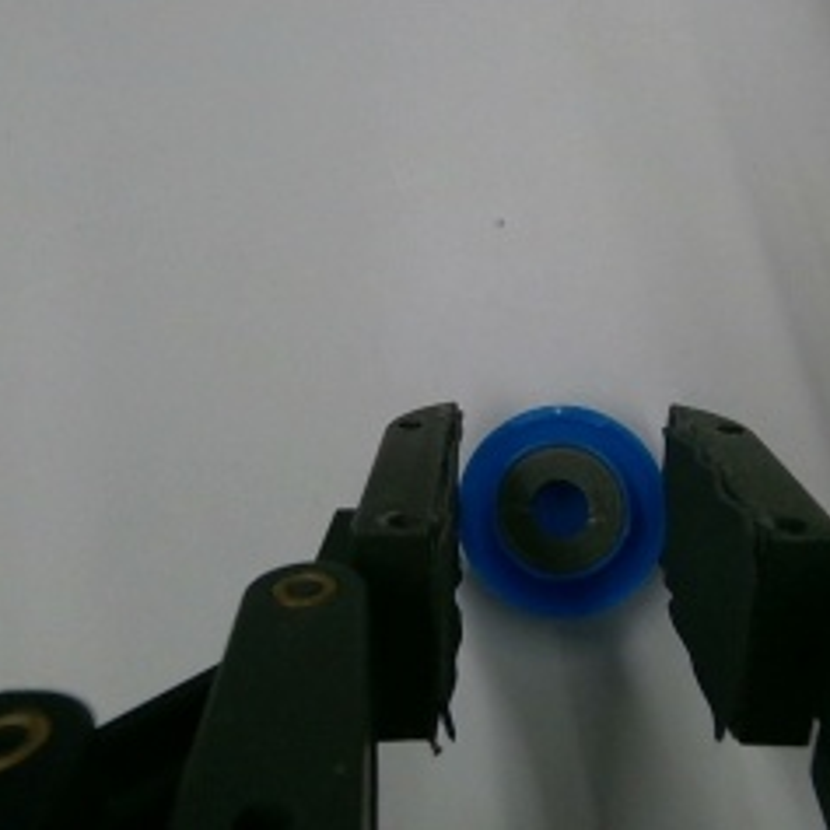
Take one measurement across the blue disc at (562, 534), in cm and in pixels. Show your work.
Actual size ~ 2.4 cm
Edges: (562, 407), (562, 614)
Size in pixels = 614 - 407 = 207 px
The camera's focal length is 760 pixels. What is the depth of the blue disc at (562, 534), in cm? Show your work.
Depth = focal length * actual size / size in pixels = 760 * 2.4 / 207 = 8.8 cm
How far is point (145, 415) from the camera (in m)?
0.126
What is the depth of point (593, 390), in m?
0.120
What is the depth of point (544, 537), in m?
0.087
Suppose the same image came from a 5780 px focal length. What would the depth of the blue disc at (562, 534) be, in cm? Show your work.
Depth = focal length * actual size / size in pixels = 5780 * 2.4 / 207 = 67.0 cm
